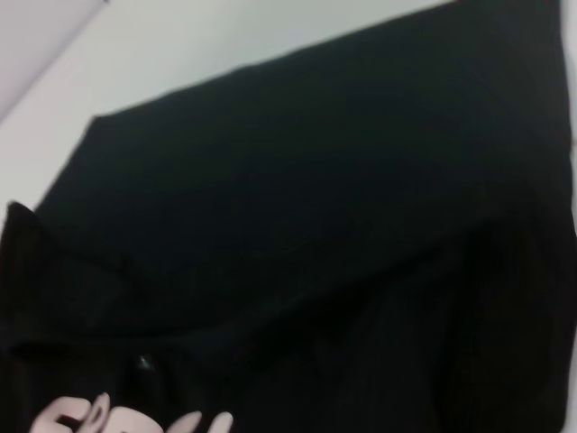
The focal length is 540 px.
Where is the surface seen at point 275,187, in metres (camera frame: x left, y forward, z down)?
(0.015, 0.427, -0.024)

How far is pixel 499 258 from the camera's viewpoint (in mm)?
301

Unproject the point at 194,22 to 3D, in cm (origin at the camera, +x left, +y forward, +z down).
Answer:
(14.1, 77.7, -27.7)

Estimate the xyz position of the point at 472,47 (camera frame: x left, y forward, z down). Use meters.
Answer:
(-0.141, 0.433, -0.134)

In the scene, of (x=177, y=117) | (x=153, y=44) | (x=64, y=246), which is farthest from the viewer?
(x=153, y=44)

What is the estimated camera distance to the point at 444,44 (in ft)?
1.488

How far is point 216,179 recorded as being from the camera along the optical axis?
0.471 meters

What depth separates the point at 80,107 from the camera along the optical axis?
755 mm

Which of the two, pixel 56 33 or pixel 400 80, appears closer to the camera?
pixel 400 80

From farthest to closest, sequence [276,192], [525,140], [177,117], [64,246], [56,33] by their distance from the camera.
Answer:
1. [56,33]
2. [177,117]
3. [64,246]
4. [276,192]
5. [525,140]

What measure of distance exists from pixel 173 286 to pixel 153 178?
0.512 ft

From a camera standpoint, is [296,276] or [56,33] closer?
[296,276]

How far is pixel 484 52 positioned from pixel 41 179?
50.5 centimetres

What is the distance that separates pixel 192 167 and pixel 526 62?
0.289m

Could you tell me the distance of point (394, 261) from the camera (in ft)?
1.064

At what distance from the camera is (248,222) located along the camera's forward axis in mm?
412

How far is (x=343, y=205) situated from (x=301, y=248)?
43mm

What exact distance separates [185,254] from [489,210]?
224 mm

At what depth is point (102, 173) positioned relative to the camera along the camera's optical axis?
57.5cm

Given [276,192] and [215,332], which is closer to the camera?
[215,332]

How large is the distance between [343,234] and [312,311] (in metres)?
0.058

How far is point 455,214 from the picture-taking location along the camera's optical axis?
1.069ft

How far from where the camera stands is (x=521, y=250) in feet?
0.974
